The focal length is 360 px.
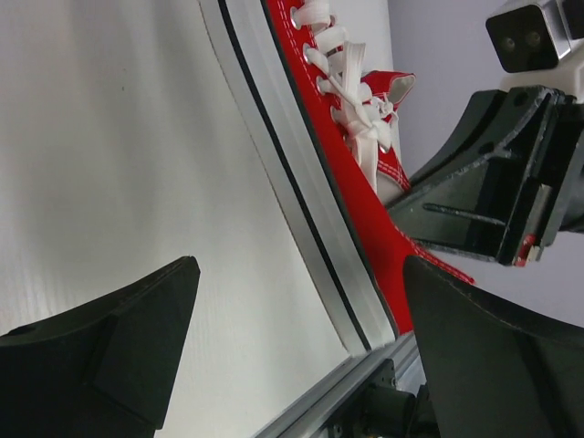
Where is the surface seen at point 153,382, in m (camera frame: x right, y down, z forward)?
(-0.043, 0.049, 0.107)

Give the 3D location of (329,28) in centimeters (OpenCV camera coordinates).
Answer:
(1.6, -9.2, 17.1)

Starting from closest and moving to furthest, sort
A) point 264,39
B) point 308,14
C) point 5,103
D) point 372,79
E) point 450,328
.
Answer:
1. point 450,328
2. point 264,39
3. point 308,14
4. point 5,103
5. point 372,79

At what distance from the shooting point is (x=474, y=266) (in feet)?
2.284

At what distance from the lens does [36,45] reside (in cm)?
20.2

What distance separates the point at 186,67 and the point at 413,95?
58.0 cm

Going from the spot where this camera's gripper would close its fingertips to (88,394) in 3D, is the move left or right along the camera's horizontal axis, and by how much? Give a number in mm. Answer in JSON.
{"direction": "left", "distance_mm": 45}

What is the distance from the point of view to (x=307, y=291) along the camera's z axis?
41.0 cm

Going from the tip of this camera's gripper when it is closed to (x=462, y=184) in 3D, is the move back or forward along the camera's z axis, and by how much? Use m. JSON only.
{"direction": "forward", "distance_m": 0.054}

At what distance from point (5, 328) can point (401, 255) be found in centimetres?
20.4

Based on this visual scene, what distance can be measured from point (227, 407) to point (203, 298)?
0.325ft

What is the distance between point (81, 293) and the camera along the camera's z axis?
0.703 ft

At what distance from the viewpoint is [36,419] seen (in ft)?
0.210

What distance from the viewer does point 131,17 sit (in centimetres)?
25.1

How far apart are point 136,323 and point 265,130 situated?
0.280 ft

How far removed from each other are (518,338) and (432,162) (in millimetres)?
164

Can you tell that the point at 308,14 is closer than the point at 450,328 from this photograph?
No

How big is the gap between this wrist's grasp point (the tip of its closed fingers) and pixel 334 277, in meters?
0.017

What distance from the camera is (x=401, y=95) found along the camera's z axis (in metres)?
0.536

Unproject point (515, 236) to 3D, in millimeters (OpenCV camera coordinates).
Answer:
(124, 10, 200)

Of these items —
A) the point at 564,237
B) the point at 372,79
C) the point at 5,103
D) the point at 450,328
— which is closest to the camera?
the point at 450,328

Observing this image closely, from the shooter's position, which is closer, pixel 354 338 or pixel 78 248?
pixel 354 338

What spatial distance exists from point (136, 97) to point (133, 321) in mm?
206

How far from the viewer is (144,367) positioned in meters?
0.100

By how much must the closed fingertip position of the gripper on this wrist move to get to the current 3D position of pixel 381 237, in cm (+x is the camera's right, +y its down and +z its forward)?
(3.7, -1.1, 0.9)

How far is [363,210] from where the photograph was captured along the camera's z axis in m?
0.157

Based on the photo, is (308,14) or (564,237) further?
(564,237)
